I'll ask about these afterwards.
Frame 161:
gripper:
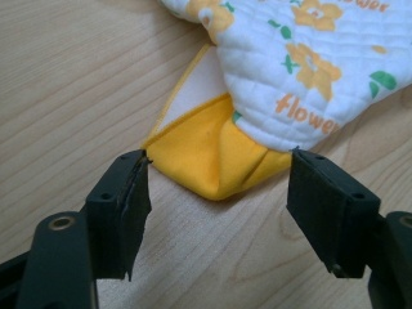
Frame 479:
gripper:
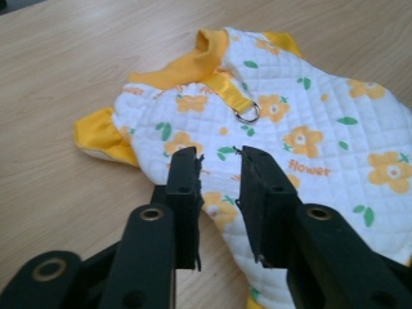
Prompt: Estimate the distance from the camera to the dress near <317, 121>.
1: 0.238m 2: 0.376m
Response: 1

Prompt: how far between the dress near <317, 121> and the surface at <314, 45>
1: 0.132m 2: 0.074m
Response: 1

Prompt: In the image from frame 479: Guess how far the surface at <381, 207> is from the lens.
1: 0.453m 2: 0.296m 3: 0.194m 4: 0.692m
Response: 3

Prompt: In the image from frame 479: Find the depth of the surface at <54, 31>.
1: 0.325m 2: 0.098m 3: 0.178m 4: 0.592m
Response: 1

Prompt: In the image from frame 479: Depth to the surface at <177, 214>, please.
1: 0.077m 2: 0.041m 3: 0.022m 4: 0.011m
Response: 1

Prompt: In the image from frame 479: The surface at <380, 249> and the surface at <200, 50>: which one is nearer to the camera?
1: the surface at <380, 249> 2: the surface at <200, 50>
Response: 1

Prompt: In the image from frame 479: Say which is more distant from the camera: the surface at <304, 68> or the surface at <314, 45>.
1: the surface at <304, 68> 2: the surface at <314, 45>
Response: 2

